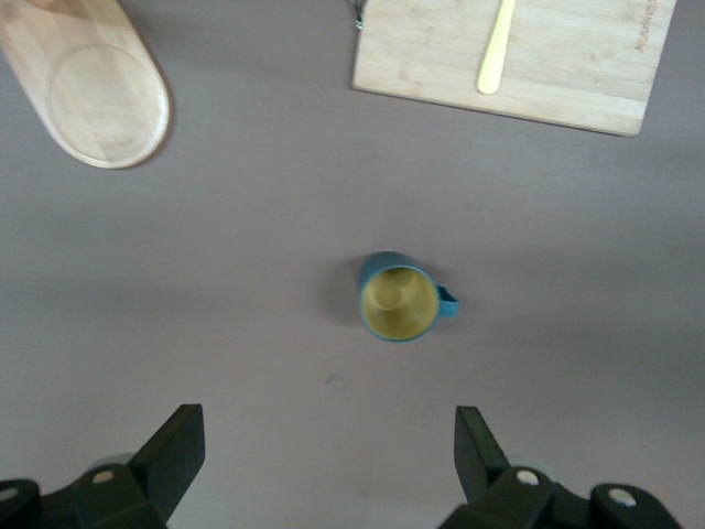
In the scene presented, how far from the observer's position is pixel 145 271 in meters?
0.510

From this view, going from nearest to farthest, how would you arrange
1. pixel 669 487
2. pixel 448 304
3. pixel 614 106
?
pixel 448 304
pixel 614 106
pixel 669 487

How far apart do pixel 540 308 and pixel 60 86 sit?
24.01 inches

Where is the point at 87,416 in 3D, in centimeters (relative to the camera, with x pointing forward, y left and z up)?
(54.6, 34.6, -19.0)

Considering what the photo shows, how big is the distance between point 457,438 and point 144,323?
0.478 m

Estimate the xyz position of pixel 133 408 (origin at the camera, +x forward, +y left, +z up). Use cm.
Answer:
(54.6, 28.6, -17.9)

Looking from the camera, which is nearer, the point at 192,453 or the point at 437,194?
the point at 192,453

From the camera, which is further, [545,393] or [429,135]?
[545,393]

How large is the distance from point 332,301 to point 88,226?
29.9 centimetres

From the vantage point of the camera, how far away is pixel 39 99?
0.458 meters

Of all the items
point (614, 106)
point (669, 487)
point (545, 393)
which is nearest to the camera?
point (614, 106)

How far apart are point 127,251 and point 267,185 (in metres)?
0.185

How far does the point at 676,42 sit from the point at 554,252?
26.8 cm

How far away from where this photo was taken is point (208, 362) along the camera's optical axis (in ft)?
1.761

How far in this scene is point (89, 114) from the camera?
0.462 meters

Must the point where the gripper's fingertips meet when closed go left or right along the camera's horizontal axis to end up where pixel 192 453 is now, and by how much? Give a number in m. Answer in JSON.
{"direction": "left", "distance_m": 0.045}

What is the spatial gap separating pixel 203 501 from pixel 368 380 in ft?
0.939

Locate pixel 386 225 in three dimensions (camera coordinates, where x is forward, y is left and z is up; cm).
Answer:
(50.9, -3.6, 5.2)

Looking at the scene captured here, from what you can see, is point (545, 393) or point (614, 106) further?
point (545, 393)

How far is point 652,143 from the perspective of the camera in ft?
1.650

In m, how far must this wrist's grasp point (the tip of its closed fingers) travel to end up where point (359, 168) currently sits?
0.376

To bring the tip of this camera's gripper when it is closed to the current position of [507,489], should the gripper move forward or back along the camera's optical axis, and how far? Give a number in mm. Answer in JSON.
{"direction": "back", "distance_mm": 62}

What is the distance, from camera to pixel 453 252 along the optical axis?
52.0cm

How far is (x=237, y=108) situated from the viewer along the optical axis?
1.562ft

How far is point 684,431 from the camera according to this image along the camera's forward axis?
0.585 m

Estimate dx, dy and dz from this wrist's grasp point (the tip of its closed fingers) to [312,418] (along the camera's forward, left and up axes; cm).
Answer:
(39.3, 4.7, -13.3)

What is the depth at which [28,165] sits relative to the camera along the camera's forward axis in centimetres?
48.0
